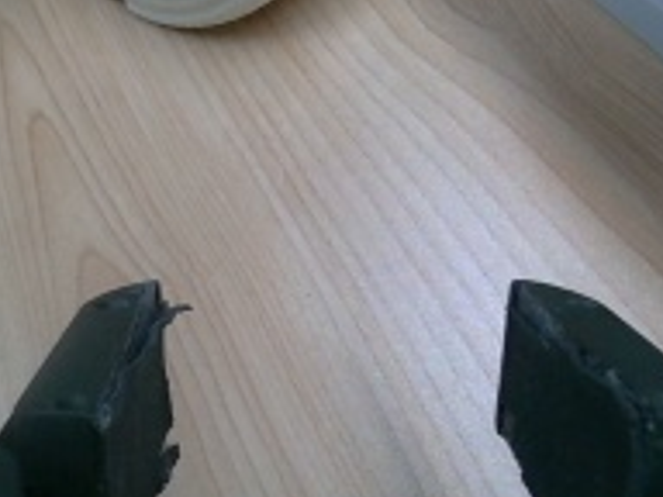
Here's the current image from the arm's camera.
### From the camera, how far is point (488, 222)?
About 7.5 inches

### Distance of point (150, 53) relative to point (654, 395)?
About 8.0 inches

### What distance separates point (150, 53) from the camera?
About 9.5 inches

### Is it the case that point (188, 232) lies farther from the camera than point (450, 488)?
Yes

